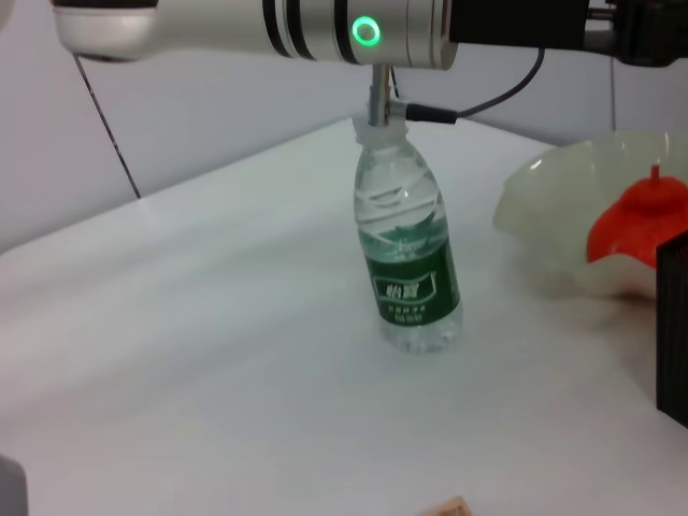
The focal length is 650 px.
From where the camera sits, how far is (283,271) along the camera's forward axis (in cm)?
61.5

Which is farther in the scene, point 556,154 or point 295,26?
point 556,154

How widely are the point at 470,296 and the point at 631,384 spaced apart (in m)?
0.145

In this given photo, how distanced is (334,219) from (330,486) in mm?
354

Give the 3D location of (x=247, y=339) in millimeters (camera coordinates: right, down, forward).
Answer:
(-84, 65, 530)

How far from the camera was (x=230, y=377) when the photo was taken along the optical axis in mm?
490

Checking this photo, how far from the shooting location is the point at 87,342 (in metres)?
0.583

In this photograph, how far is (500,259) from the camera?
0.547 meters

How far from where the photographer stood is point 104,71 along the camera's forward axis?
2.654 feet

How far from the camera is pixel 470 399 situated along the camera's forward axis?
0.415m

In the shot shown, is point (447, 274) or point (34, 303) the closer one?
point (447, 274)

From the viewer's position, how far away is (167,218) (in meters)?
0.790

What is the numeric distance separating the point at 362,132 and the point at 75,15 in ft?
0.573

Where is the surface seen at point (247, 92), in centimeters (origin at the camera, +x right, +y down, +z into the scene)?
(-14.2, -22.9, 89.6)

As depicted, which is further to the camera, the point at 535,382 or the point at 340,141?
the point at 340,141

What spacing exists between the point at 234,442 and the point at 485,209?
13.15 inches

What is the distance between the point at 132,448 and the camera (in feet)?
1.467

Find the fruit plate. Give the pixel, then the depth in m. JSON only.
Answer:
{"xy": [548, 215], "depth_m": 0.542}

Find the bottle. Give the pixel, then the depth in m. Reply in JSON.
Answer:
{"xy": [409, 270], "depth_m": 0.424}
